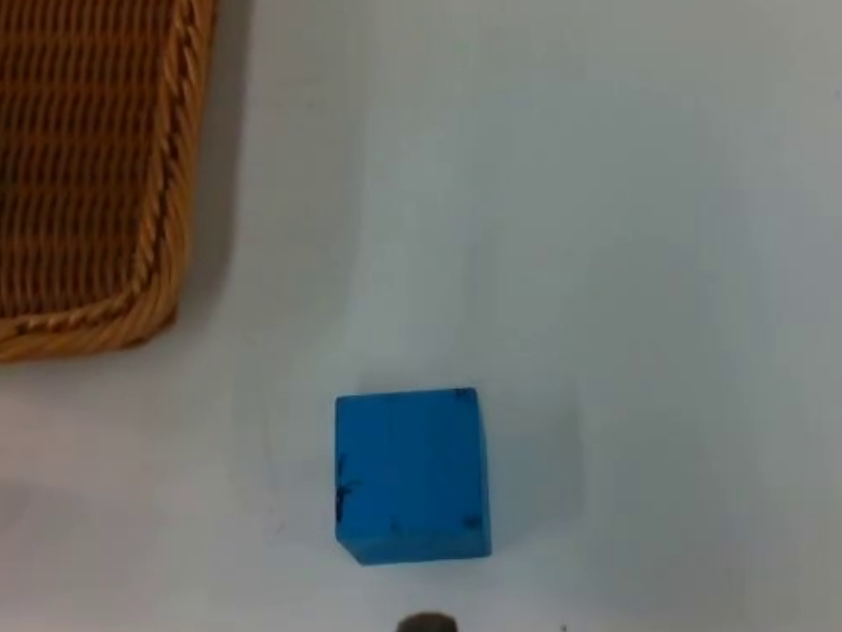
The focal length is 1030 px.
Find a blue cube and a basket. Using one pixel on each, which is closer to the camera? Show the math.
Blue cube: pixel (413, 475), depth ~ 34.2 cm
Basket: pixel (66, 159), depth ~ 43.2 cm
Depths: 34.2 < 43.2
Answer: blue cube
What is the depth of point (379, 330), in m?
0.414
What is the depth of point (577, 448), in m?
0.394
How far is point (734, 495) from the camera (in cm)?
38.5
